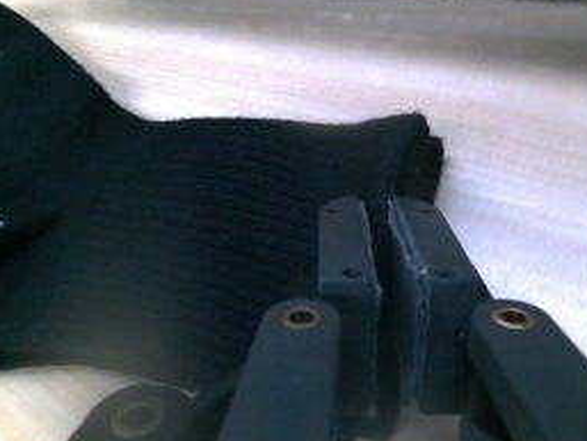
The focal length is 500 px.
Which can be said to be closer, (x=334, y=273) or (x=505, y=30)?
(x=334, y=273)

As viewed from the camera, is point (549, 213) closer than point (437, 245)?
No

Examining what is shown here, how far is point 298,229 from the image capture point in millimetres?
105

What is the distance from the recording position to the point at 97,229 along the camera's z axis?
143 millimetres

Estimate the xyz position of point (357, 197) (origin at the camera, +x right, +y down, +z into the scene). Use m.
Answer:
(0.013, -0.004, 0.096)

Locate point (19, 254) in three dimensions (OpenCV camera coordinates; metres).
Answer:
(-0.082, 0.010, 0.156)

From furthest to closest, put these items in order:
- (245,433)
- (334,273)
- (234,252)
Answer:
(234,252), (334,273), (245,433)

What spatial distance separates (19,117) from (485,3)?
0.17 m

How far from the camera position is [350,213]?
0.293 feet

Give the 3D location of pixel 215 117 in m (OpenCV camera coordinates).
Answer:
(-0.023, -0.031, 0.151)

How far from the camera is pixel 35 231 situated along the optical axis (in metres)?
0.16

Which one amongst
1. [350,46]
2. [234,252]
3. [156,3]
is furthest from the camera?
[156,3]

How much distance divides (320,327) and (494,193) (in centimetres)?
7.2

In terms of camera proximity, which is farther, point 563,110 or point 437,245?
point 563,110

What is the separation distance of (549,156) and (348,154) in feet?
0.16

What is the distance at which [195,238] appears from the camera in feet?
0.39

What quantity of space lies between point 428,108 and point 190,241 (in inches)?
2.84

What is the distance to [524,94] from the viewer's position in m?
0.12

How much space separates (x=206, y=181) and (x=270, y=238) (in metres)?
0.03

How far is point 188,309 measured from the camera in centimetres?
10.7

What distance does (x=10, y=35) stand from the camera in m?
0.22

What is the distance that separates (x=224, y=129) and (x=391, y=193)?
0.06m

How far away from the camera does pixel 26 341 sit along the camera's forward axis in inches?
5.08
